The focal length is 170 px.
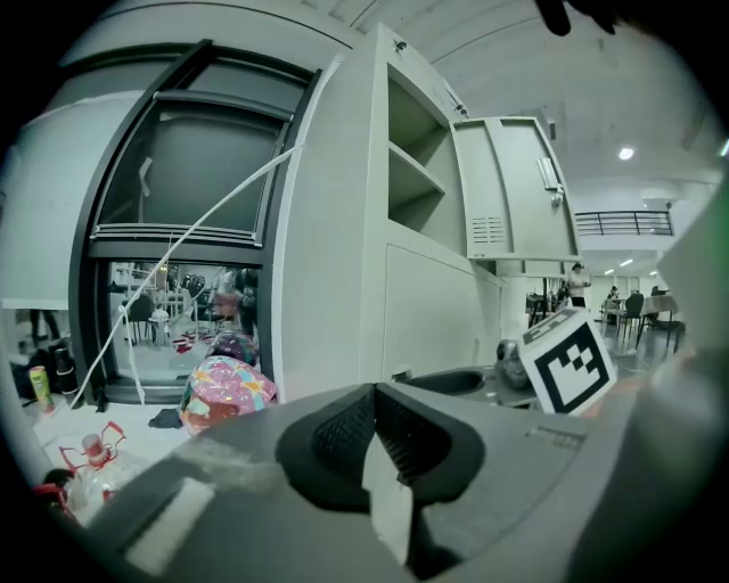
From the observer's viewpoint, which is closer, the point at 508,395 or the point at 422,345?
the point at 508,395

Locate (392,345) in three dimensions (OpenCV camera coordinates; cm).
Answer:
(2.4, 5.3, 18.3)

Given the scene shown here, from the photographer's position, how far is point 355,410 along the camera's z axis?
81 mm

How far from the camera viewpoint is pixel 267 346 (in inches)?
28.59

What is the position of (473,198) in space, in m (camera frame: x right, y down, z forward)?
(0.237, -0.227, 0.332)

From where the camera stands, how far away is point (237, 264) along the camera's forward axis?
633mm

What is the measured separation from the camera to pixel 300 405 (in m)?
0.07

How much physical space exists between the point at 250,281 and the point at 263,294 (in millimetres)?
154

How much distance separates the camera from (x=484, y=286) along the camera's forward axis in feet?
1.29

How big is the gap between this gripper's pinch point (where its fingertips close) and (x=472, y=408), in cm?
6.0

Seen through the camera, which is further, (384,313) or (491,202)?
(491,202)

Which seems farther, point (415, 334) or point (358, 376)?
point (415, 334)

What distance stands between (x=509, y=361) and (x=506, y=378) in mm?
20

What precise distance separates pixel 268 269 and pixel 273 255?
0.217 feet

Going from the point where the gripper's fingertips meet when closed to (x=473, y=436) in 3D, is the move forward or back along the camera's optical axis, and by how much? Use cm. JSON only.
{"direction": "back", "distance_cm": 6.5}

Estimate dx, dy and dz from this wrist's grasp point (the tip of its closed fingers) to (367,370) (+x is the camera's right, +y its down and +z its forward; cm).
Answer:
(-1.1, 1.9, 5.1)

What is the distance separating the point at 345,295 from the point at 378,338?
5.6 centimetres

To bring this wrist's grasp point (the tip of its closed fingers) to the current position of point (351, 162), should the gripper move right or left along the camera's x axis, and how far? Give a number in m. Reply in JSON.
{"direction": "left", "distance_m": 0.033}

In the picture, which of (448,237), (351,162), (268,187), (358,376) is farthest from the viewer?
(268,187)

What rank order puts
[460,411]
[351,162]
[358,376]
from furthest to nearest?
[351,162] > [358,376] > [460,411]

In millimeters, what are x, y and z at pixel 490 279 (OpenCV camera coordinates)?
(340, -49, 432)

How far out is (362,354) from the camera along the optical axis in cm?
15.7

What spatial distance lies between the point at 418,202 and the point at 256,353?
1058 millimetres

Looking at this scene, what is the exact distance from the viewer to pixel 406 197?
0.43 metres

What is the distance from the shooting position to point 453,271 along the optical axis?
272 mm

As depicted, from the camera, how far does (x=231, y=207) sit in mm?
640

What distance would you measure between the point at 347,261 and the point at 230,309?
0.92 meters
